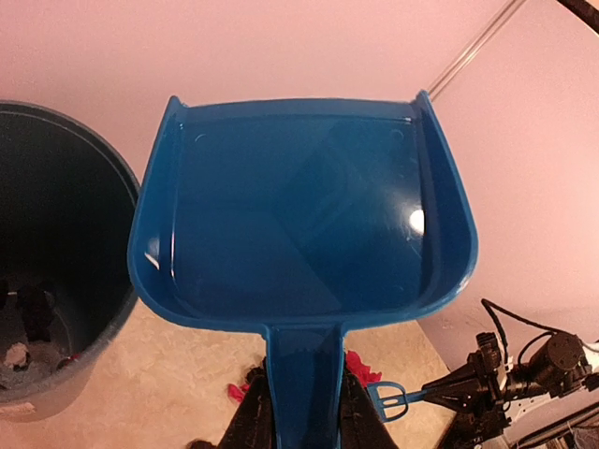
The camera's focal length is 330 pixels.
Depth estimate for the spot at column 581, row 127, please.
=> 58.4 cm.
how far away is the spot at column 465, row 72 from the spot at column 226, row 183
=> 91.3 cm.
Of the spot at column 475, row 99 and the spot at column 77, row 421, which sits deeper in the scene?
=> The spot at column 475, row 99.
